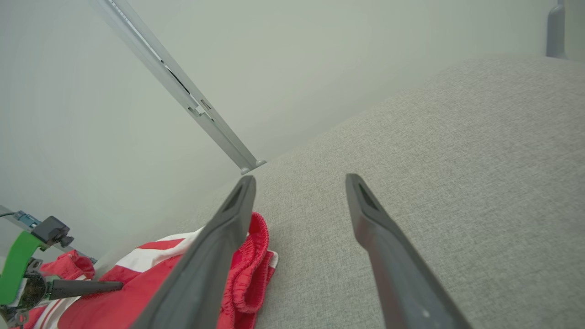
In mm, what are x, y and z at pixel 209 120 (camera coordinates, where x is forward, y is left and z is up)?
(713, 261, 136)

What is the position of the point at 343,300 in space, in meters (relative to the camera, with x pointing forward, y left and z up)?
(0.184, -0.042, -0.113)

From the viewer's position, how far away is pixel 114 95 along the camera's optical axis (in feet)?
2.169

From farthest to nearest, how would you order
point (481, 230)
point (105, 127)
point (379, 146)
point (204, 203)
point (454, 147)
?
point (105, 127) > point (204, 203) > point (379, 146) > point (454, 147) > point (481, 230)

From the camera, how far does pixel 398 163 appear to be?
260mm

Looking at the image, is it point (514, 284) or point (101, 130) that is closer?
point (514, 284)

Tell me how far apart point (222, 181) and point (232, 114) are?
27.2 centimetres

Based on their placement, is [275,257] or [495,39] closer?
[275,257]

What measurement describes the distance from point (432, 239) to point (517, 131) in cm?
14.6

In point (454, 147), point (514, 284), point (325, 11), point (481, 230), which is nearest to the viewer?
point (514, 284)

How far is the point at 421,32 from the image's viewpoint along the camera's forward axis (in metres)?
0.581

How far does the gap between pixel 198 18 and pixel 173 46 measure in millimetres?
102

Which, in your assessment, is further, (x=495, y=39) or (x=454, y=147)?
(x=495, y=39)

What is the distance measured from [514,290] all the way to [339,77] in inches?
23.79

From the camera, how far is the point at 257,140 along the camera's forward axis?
75.2 centimetres

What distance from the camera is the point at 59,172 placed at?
31.70 inches

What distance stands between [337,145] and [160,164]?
69.7 centimetres

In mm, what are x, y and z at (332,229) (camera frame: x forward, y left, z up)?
(238, -44, -70)

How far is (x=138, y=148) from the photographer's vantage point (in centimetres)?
76.1

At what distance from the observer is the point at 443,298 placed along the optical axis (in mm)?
54

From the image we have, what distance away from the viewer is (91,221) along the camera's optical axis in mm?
950

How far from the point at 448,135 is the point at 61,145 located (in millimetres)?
1091

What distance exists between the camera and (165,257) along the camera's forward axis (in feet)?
1.095
